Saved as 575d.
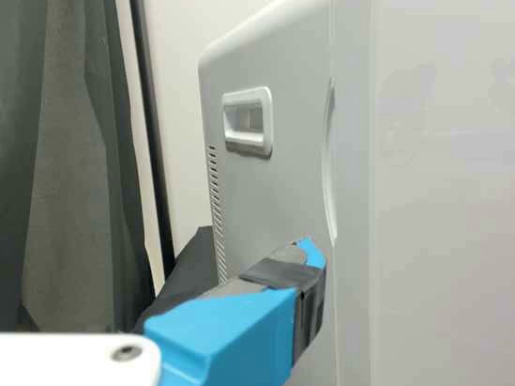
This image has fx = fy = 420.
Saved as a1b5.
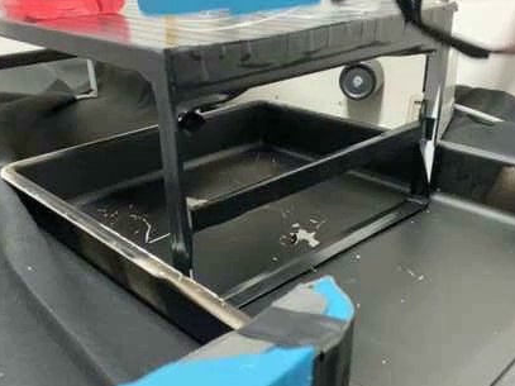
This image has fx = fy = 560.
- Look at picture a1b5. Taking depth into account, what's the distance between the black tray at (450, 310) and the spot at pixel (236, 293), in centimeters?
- ~12.1 cm
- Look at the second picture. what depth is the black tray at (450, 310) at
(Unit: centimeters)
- ~31.4 cm
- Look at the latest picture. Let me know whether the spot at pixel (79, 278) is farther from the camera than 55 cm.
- no
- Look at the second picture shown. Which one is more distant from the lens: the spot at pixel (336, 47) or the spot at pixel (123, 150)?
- the spot at pixel (123, 150)
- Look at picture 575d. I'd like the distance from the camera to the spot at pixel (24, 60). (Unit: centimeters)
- ~82.8 cm
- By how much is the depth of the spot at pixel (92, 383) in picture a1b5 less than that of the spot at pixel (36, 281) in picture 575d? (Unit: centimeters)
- 56.9 cm
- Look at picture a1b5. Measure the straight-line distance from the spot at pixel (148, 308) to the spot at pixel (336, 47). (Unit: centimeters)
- ~17.7 cm
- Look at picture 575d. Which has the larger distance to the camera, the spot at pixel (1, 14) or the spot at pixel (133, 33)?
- the spot at pixel (133, 33)
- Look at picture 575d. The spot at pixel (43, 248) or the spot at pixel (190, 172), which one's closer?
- the spot at pixel (43, 248)
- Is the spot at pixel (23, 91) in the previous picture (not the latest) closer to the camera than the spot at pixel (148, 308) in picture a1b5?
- no
